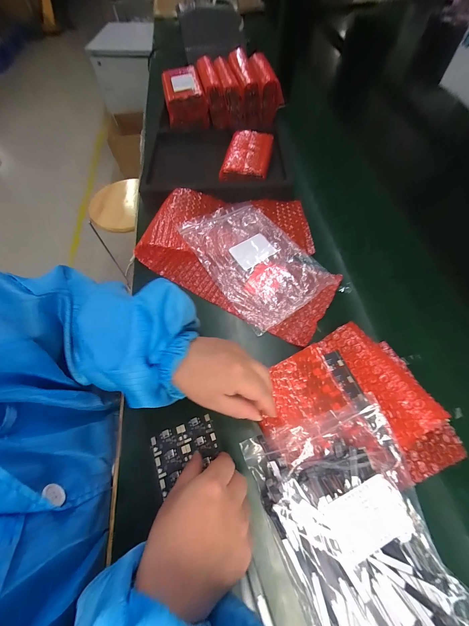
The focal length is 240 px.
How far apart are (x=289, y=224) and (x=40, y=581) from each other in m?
0.505

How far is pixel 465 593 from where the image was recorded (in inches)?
8.35

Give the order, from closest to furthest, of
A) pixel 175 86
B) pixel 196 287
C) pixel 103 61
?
pixel 196 287, pixel 175 86, pixel 103 61

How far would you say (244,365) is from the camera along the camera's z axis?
0.217 metres

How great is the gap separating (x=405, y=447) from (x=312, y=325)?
0.173 meters

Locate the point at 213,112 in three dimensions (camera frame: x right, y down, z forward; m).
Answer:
(-0.049, -0.471, 0.568)

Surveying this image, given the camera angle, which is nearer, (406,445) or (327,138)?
(406,445)

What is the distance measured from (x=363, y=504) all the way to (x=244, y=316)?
9.75 inches

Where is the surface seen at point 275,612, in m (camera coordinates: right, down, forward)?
(0.037, 0.268, 0.216)

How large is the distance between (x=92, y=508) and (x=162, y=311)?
0.658ft

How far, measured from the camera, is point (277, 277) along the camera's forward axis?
384mm

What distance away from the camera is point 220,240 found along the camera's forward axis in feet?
1.388

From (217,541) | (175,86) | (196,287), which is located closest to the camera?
(217,541)

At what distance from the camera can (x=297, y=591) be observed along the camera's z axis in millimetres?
223

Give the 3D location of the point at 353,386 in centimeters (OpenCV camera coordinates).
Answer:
(14.8, 9.1, 30.0)

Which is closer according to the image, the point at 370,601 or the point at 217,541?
the point at 217,541

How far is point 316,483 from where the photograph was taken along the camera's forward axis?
0.793ft

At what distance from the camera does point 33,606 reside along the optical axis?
15.1cm

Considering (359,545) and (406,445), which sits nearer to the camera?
(359,545)

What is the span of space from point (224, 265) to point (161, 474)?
300 mm

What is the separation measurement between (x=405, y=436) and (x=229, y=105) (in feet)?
2.345

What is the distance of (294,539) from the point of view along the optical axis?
23.2 centimetres

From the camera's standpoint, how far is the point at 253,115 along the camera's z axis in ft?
1.902
